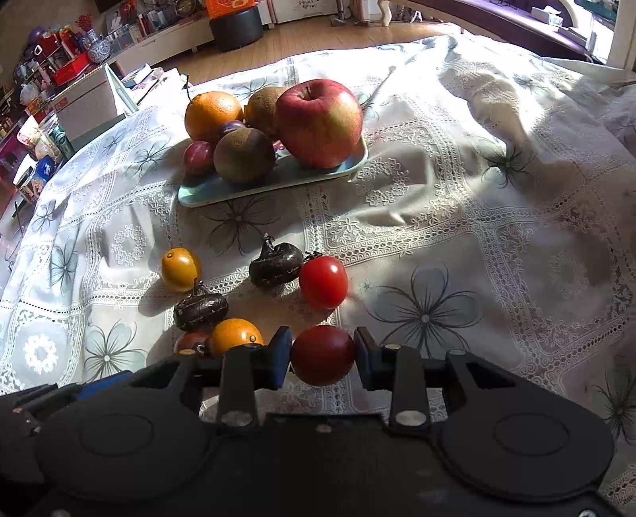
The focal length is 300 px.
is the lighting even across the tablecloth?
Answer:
No, there are bright sunlit patches next to deep shadows.
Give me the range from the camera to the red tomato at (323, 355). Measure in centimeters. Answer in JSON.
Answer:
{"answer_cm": 12.3}
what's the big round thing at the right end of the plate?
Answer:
A red apple.
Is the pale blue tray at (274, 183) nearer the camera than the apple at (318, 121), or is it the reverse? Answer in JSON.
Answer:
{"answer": "apple"}
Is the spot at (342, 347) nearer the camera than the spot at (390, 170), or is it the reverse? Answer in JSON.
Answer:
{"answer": "spot at (342, 347)"}
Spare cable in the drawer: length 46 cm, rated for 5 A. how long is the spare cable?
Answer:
46 cm
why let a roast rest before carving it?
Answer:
Resting lets the juices settle back into the meat so less runs out when you cut it.
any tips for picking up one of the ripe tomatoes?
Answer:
Grip it gently around the sides with low force so the skin doesn't split.
